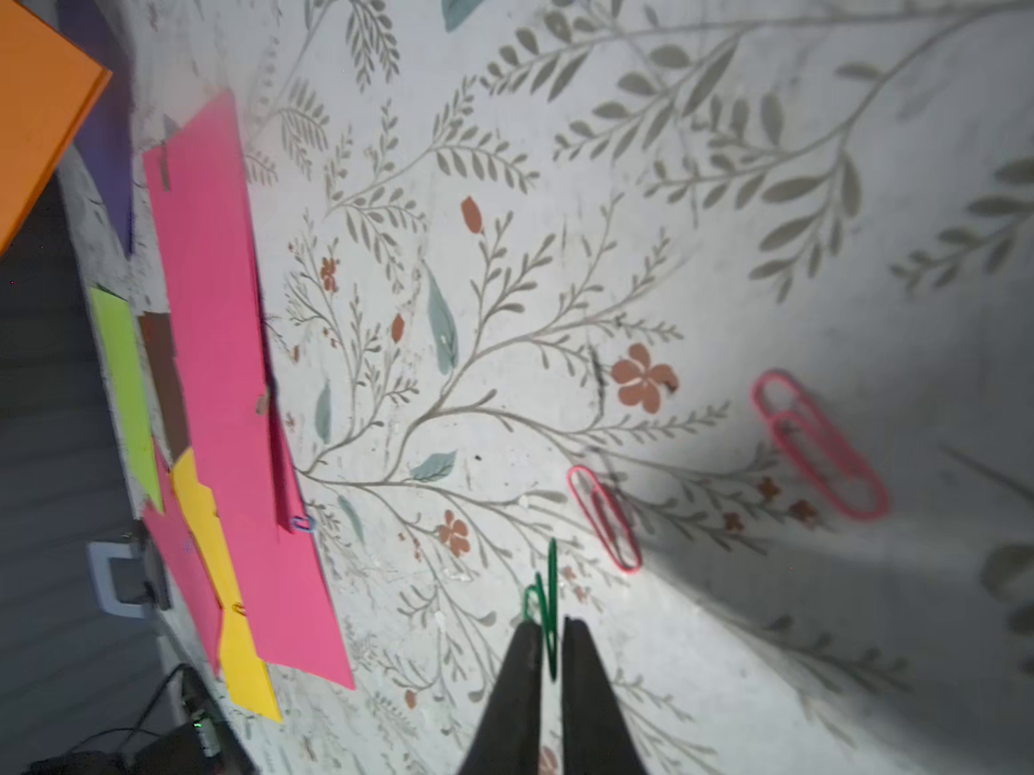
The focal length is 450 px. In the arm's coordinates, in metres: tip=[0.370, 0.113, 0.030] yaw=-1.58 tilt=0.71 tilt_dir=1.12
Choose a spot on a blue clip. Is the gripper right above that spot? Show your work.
Blue clip: at (301, 522)
Spot straight below the gripper: (614, 592)
Offset right in the image ~ -0.187 m
Offset up in the image ~ -0.039 m (measured parallel to the ground, though from here the point appears above the landing spot)
Image right, in the arm's axes = (cos(yaw), sin(yaw)) = (cos(-1.58), sin(-1.58)) = (-0.009, -1.000)
Image up, in the arm's axes = (-sin(yaw), cos(yaw)) = (1.000, -0.009)
Move = offset right * image right + offset up * image up = -0.187 * (-0.009, -1.000) + (-0.039) * (1.000, -0.009) = (-0.037, 0.187) m
New position = tip + move = (0.370, 0.113) + (-0.037, 0.187) = (0.333, 0.300) m
Distance to move = sqrt((-0.037)**2 + 0.187**2) = 0.191 m
Lined up (within 0.02 m)? 0.191 >= 0.02, so no
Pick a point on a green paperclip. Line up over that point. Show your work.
Green paperclip: at (548, 587)
Spot straight below the gripper: (614, 592)
Offset right in the image ~ -0.018 m
Offset up in the image ~ -0.003 m
Image right, in the arm's axes = (cos(yaw), sin(yaw)) = (cos(-1.58), sin(-1.58)) = (-0.009, -1.000)
Image up, in the arm's axes = (-sin(yaw), cos(yaw)) = (1.000, -0.009)
Move = offset right * image right + offset up * image up = -0.018 * (-0.009, -1.000) + (-0.003) * (1.000, -0.009) = (-0.003, 0.018) m
New position = tip + move = (0.370, 0.113) + (-0.003, 0.018) = (0.367, 0.131) m
Distance to move = sqrt((-0.003)**2 + 0.018**2) = 0.018 m
Already lined up (within 0.02 m)? 0.018 < 0.02, so yes
